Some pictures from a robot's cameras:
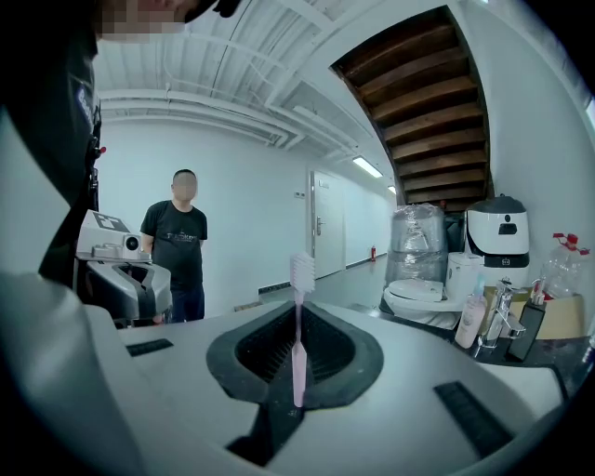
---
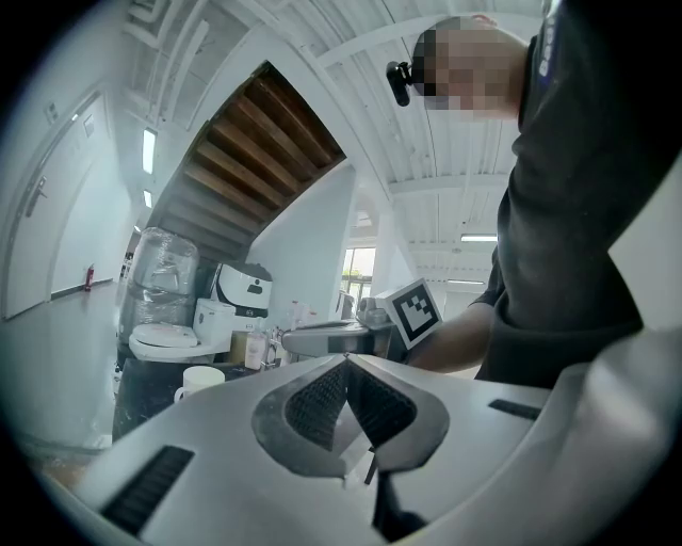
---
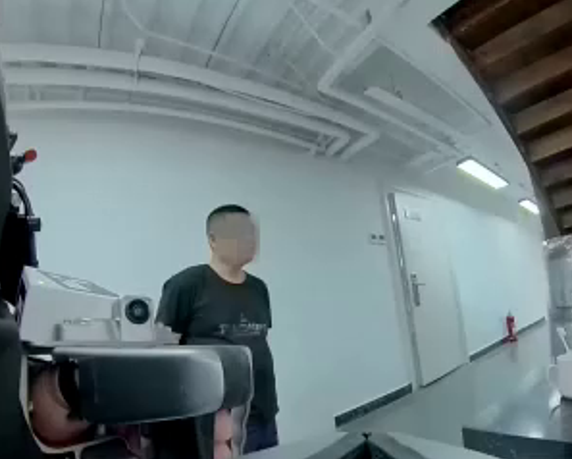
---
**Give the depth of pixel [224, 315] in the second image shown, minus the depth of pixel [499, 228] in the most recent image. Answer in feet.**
-9.2

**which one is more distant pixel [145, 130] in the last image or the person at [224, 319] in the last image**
pixel [145, 130] in the last image

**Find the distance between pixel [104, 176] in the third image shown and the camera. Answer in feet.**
6.0

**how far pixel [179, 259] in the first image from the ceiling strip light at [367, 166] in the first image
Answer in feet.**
10.8

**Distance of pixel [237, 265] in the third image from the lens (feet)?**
4.0

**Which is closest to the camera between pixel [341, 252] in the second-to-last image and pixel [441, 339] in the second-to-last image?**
pixel [441, 339] in the second-to-last image

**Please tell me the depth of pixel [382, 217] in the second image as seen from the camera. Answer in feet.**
7.6

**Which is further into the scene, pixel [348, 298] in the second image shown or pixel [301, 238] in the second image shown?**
pixel [348, 298] in the second image shown

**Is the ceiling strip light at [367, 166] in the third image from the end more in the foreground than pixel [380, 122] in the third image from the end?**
no

